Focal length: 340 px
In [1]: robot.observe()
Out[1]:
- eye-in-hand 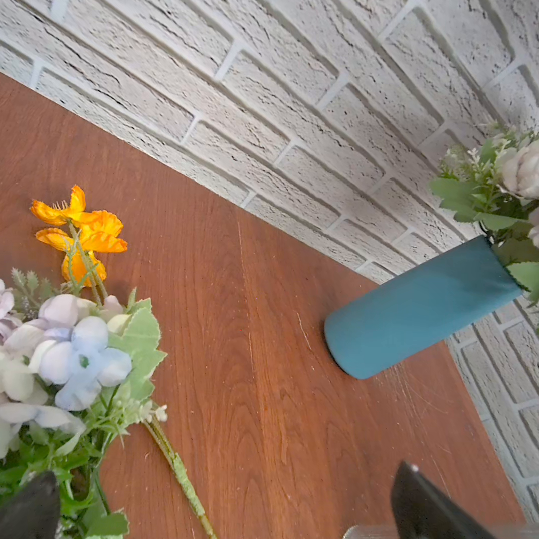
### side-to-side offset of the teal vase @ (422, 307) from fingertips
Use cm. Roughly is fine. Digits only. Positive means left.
-23

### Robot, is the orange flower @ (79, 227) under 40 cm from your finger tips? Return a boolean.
True

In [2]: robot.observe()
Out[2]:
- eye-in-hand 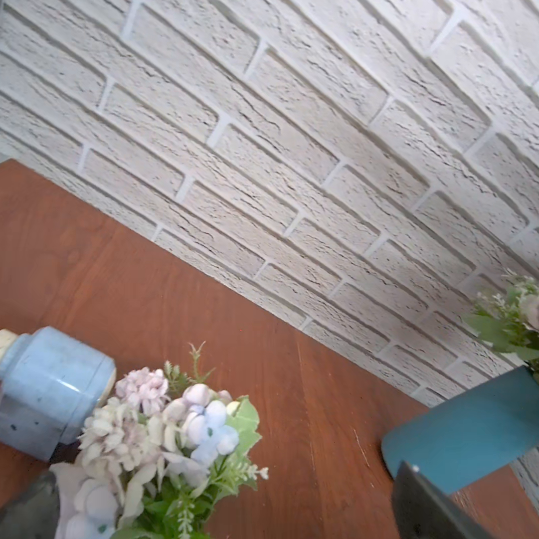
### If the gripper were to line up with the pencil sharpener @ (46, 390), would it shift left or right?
left

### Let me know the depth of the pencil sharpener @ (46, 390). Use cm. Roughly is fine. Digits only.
22

